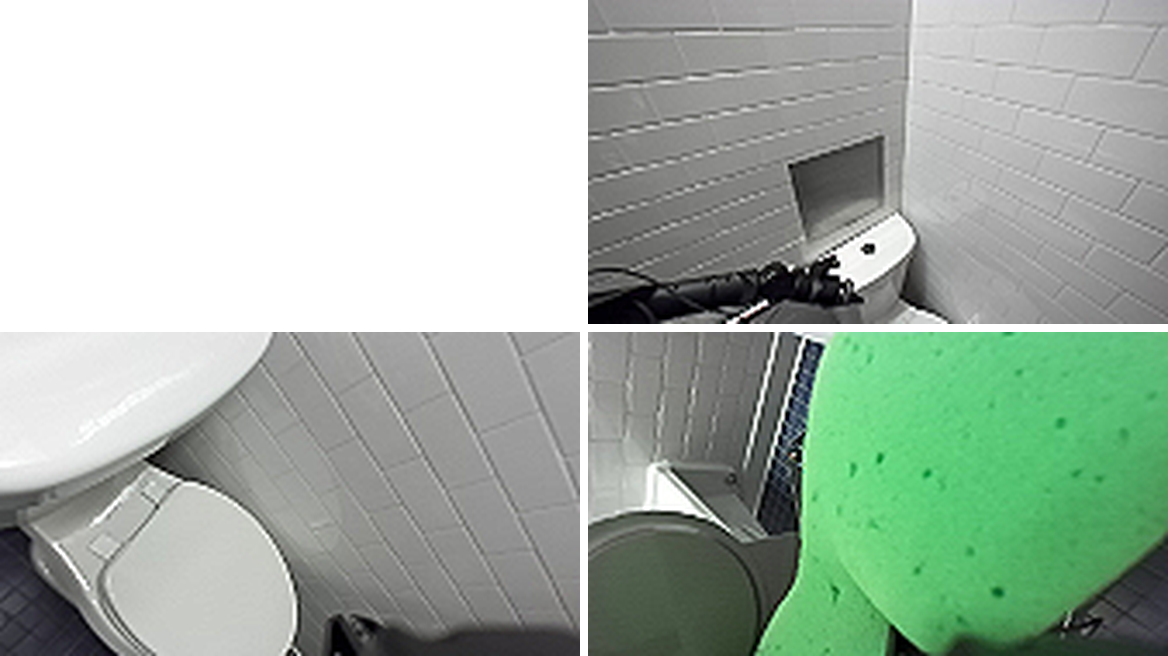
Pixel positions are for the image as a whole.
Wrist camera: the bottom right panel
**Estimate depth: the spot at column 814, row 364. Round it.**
Estimated at 105 centimetres.

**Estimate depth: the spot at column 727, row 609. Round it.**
Estimated at 19 centimetres.

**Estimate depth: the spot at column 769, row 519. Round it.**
Estimated at 129 centimetres.

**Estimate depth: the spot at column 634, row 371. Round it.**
Estimated at 84 centimetres.

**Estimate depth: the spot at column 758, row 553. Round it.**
Estimated at 23 centimetres.

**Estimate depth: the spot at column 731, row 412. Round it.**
Estimated at 105 centimetres.

